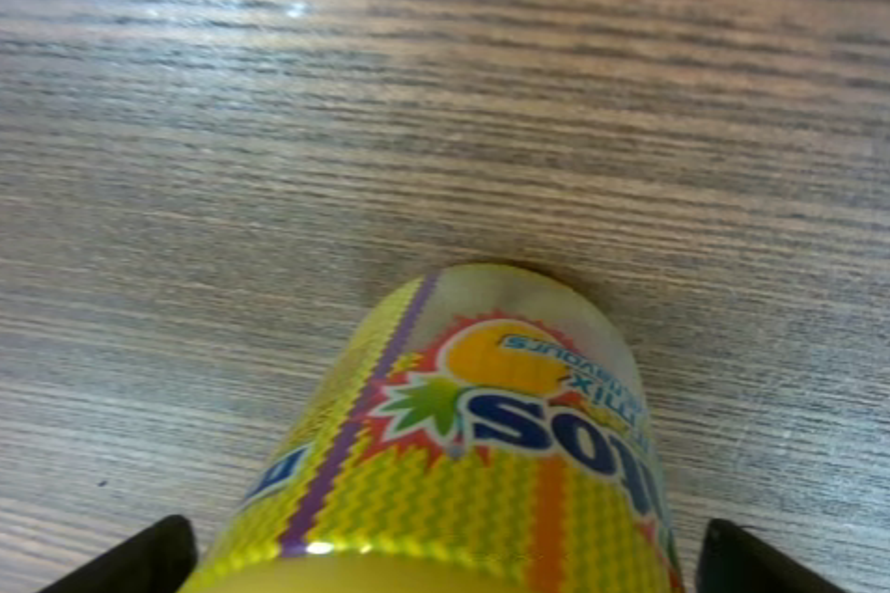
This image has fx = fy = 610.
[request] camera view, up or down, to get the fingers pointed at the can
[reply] Up.
